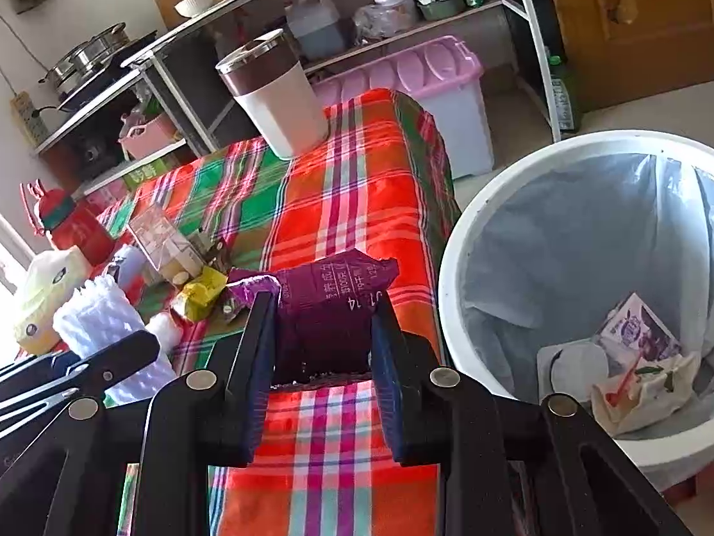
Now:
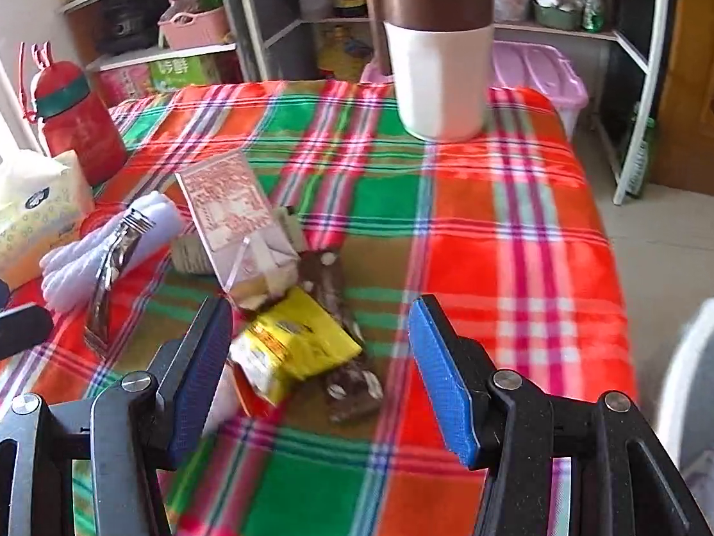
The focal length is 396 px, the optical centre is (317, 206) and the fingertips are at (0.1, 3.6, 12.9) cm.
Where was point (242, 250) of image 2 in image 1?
[162, 249]
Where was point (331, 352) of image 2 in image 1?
[216, 287]
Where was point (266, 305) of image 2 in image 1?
[189, 279]
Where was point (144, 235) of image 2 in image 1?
[120, 268]
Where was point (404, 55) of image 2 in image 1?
[250, 113]
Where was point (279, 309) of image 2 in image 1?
[197, 279]
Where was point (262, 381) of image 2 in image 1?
[183, 309]
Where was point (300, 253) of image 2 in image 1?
[206, 251]
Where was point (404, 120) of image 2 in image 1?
[274, 152]
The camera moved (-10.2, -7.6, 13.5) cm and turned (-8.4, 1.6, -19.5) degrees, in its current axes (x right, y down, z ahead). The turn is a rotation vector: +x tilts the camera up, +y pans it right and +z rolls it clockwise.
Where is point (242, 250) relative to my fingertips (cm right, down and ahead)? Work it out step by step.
Same point in image 1: (162, 249)
Lens distortion: small
Corrected for the turn = (162, 249) rotated by (8.4, -1.6, 19.5) degrees = (153, 135)
Parallax in y = 135 - 250 = -115 px
Pixels from centre = 135 - 206 = -71 px
Depth = (focal length * move down - pixels from centre * move ahead) / parallax = (396 * (-7.6) - (-71) * 13.5) / (-115) = (-3009.6 - (-958.5)) / (-115) = -2051.1 / (-115) = 17.8 cm
Right of the camera = (x - centre x) * depth / focal length = (242 - 317) * 17.8 / 396 = -3.4 cm
Down from the camera = (y - centre y) * depth / focal length = (250 - 206) * 17.8 / 396 = 2.0 cm
Offset = (right, down, depth) - fingertips = (-3.4, 2.0, 17.8) - (0.1, 3.6, 12.9) = (-3.5, -1.6, 4.9) cm
Would closing now pinch that exact spot? no
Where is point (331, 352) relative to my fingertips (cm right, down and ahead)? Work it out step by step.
Same point in image 1: (216, 287)
Lens distortion: small
Corrected for the turn = (216, 287) rotated by (8.4, -1.6, 19.5) degrees = (194, 190)
Parallax in y = 190 - 352 = -162 px
Pixels from centre = 190 - 206 = -16 px
Depth = (focal length * move down - pixels from centre * move ahead) / parallax = (396 * (-7.6) - (-16) * 13.5) / (-162) = (-3009.6 - (-216)) / (-162) = -2793.6 / (-162) = 17.2 cm
Right of the camera ~ 0.6 cm
Down from the camera ~ 6.7 cm
Offset = (right, down, depth) - fingertips = (0.6, 6.7, 17.2) - (0.1, 3.6, 12.9) = (0.5, 3.1, 4.3) cm
Would closing now pinch that exact spot? no
